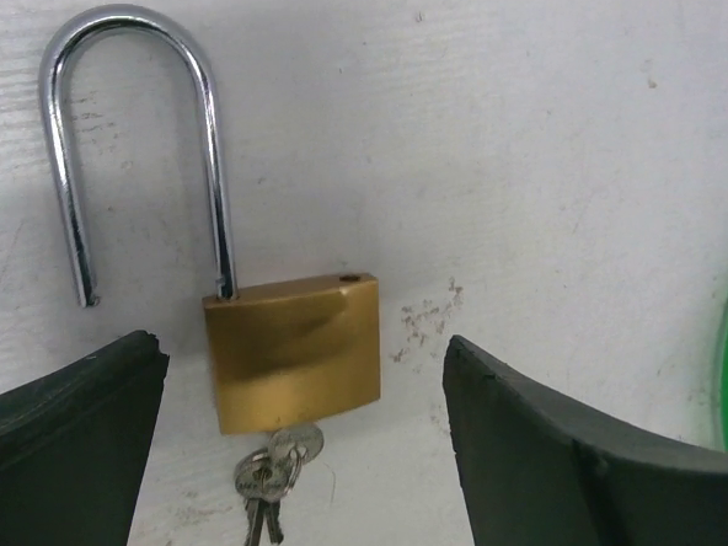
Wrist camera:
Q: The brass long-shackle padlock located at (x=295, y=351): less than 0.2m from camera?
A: Yes
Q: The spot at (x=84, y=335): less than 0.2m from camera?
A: Yes
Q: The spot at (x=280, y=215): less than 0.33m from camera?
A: Yes
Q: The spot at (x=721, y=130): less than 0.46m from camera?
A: Yes
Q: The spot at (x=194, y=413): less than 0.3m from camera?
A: Yes
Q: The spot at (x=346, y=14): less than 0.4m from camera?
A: Yes
